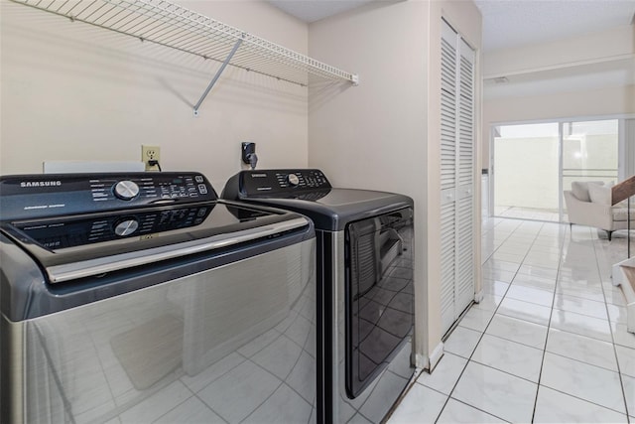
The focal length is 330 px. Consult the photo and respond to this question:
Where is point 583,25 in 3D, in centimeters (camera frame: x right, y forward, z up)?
(221, 276, 155)

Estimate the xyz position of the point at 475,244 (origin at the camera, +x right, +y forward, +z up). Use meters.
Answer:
(1.20, 2.51, -0.25)

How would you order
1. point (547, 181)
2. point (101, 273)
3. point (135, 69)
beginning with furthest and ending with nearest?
1. point (547, 181)
2. point (135, 69)
3. point (101, 273)

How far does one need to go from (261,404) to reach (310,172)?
49.1 inches

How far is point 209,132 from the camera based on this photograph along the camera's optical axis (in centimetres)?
163

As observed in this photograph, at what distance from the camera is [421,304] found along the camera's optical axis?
1742 mm

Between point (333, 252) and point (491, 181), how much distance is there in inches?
262

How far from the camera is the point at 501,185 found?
7.57m

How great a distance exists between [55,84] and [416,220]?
1605 millimetres

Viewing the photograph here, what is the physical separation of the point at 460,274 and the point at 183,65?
81.0 inches

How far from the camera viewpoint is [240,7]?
1707mm

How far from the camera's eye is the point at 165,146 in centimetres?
146

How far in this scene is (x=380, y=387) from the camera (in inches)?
55.4

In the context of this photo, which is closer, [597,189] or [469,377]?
[469,377]

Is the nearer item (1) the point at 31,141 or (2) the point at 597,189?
(1) the point at 31,141

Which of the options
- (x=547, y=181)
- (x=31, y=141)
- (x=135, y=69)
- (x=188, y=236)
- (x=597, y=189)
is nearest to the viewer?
(x=188, y=236)

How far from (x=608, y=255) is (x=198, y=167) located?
473 cm

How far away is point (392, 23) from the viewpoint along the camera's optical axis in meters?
1.73

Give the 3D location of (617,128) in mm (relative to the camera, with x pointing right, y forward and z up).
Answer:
(5066, 5617, 1407)

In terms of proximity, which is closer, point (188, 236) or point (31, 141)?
point (188, 236)

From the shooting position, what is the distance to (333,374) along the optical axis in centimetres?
117

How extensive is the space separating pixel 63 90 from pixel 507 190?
8222mm

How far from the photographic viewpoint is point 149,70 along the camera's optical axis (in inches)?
55.0
